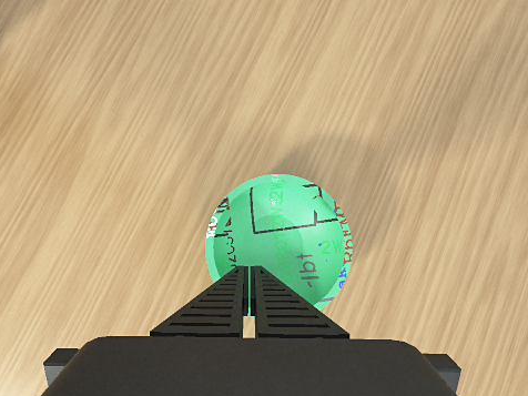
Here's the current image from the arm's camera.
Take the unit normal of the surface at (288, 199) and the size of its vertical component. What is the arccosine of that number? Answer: approximately 45°
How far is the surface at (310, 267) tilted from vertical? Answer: approximately 54°
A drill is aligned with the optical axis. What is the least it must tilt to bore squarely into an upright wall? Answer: approximately 79°
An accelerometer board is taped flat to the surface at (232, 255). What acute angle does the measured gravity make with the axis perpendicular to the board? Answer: approximately 37°
